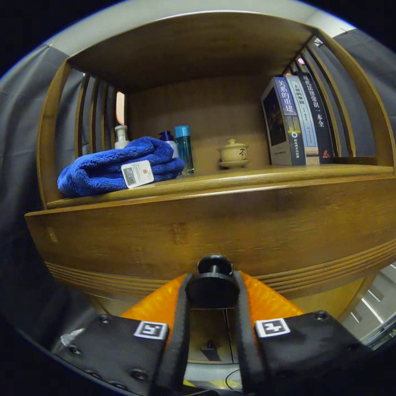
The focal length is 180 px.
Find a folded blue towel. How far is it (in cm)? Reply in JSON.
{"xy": [114, 168], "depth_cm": 20.3}
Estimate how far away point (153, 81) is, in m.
0.47
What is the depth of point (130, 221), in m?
0.15
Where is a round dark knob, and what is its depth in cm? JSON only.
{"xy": [213, 286], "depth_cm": 10.9}
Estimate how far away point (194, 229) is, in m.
0.14
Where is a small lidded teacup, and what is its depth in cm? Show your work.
Position in the image: (233, 153)
Edges: (219, 153), (247, 153)
Span in the image = 247 - 219 = 28 px
True span: about 7.5 cm
Distance = focal length * true span / span in the image = 180 * 7.5 / 28 = 48.2 cm
